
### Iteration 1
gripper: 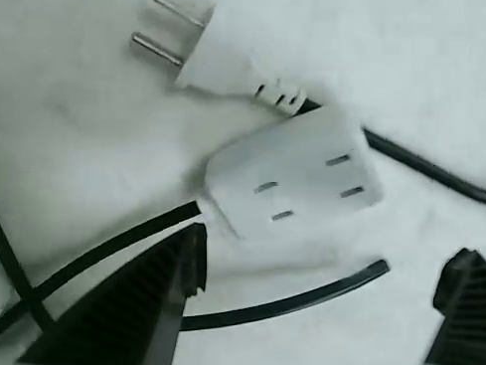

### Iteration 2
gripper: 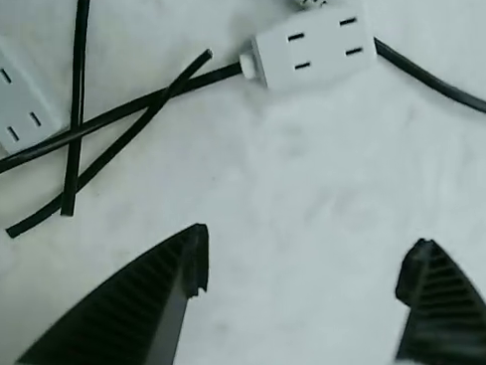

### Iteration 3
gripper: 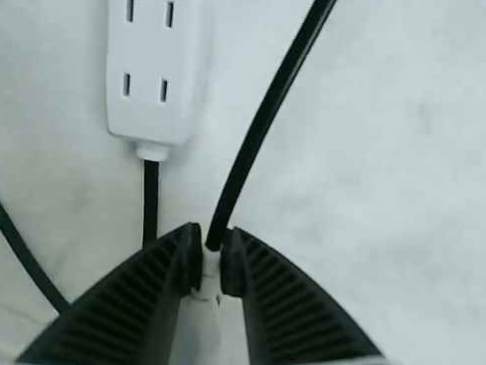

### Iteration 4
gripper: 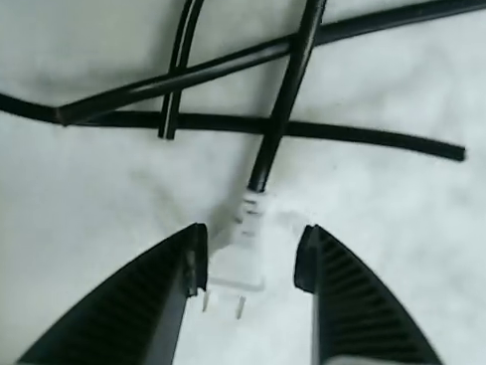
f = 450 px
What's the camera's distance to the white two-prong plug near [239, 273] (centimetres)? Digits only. 17.0
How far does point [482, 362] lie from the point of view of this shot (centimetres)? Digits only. 19.0
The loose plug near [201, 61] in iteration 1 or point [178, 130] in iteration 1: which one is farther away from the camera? point [178, 130] in iteration 1
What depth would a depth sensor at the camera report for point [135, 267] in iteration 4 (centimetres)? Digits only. 11.3
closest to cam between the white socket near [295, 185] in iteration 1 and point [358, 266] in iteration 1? white socket near [295, 185] in iteration 1
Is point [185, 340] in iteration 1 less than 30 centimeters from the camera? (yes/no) yes
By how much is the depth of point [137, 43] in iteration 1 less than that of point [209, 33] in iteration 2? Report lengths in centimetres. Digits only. 7.0
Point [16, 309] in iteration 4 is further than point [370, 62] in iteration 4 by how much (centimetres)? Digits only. 3.4
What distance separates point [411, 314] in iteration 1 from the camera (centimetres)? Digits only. 19.1
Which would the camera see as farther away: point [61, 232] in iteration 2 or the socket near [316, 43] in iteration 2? point [61, 232] in iteration 2
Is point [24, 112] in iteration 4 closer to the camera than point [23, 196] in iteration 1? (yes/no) yes
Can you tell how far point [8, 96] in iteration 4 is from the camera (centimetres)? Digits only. 14.2
